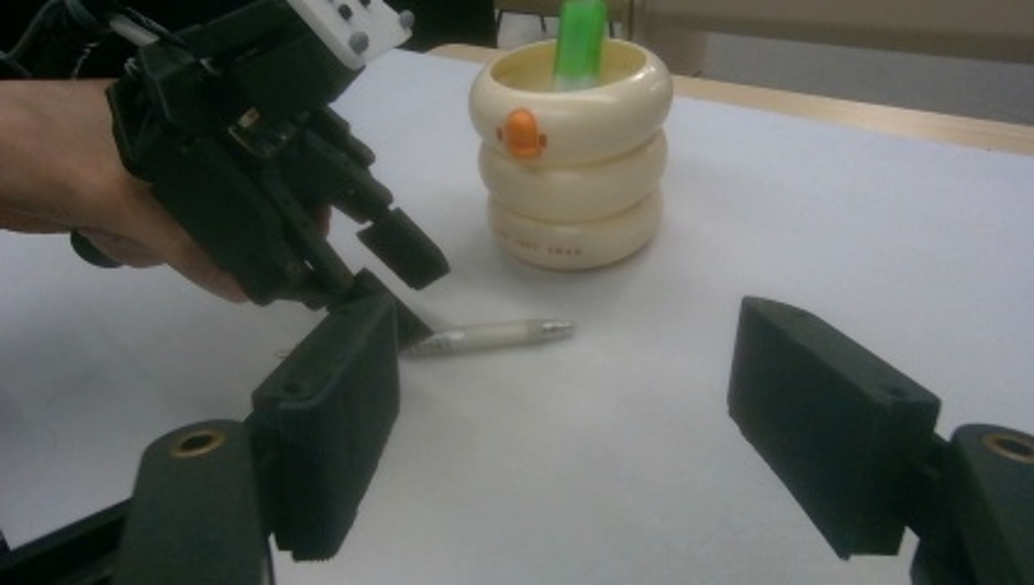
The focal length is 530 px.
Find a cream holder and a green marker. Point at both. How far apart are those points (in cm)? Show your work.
Cream holder: pixel (571, 157), depth ≈ 24.4 cm
Green marker: pixel (586, 40), depth ≈ 27.2 cm
Offset in the image plane ≈ 6.9 cm
Depth offset = 27.2 - 24.4 = 2.8 cm
Straight-line distance = √(offset in the image plane² + depth offset²) = √(6.9² + 2.8²) = 7.4 cm
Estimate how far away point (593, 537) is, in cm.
18.7
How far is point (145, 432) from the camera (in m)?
0.243
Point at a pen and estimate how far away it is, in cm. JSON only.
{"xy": [469, 337], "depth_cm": 25.6}
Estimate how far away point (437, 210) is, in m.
0.359
